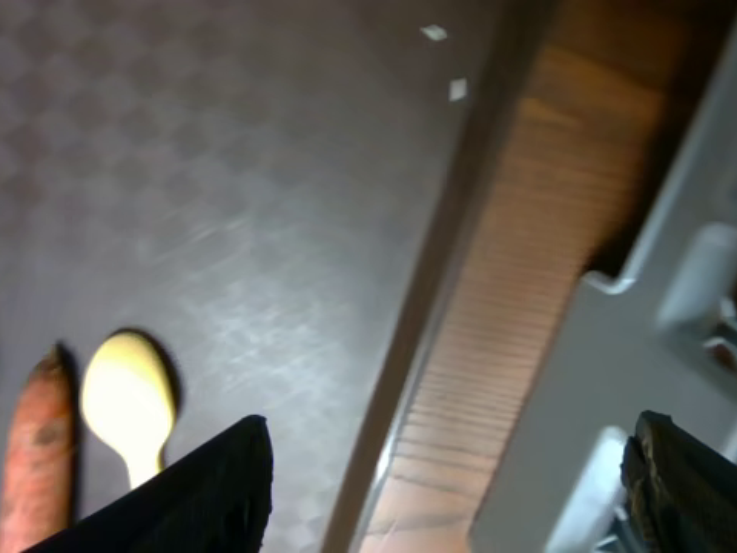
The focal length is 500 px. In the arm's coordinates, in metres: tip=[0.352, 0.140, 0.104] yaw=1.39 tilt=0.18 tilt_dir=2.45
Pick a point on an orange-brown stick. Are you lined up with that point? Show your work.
Orange-brown stick: pixel (39, 444)
Where the gripper would land: (418, 288)
Offset right in the picture ≈ -0.149 m
Offset up in the picture ≈ -0.057 m
Picture right, in the arm's axes = (cos(yaw), sin(yaw)) = (cos(1.39), sin(1.39)) = (0.180, 0.984)
Picture up, in the arm's axes = (-sin(yaw), cos(yaw)) = (-0.984, 0.180)
Move = offset right · picture right + offset up · picture up = -0.149 · (0.180, 0.984) + (-0.057) · (-0.984, 0.180) = (0.029, -0.157) m
New position = tip + move = (0.352, 0.140) + (0.029, -0.157) = (0.381, -0.017) m
Length of the move = √(0.029² + (-0.157)²) = 0.160 m
Lined up (within 0.02 m)? 0.160 ≥ 0.02, so no
